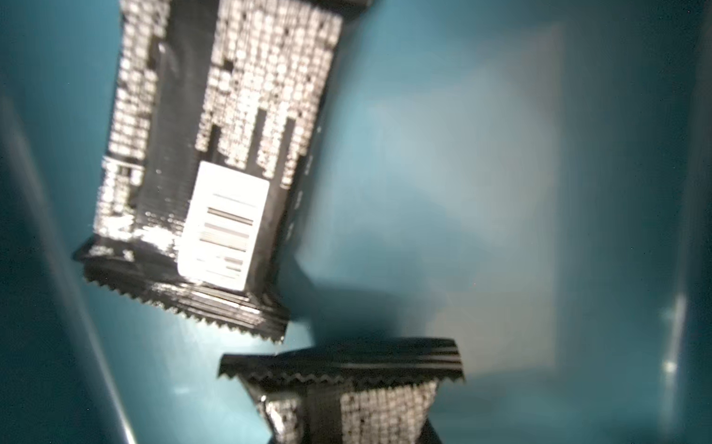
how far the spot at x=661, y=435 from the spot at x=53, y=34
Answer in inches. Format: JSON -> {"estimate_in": 8.1}
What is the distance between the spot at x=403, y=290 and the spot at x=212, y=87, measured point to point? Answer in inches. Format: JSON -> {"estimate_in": 2.7}
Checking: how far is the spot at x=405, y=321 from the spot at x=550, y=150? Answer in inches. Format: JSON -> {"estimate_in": 2.4}
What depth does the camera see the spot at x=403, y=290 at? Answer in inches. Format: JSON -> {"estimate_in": 3.6}
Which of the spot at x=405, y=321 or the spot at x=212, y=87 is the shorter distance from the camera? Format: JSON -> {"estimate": "spot at x=212, y=87"}
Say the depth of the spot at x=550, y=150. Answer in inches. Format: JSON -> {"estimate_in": 3.4}
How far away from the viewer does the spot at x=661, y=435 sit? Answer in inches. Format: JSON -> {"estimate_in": 4.0}
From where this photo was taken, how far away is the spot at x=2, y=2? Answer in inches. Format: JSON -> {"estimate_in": 3.0}
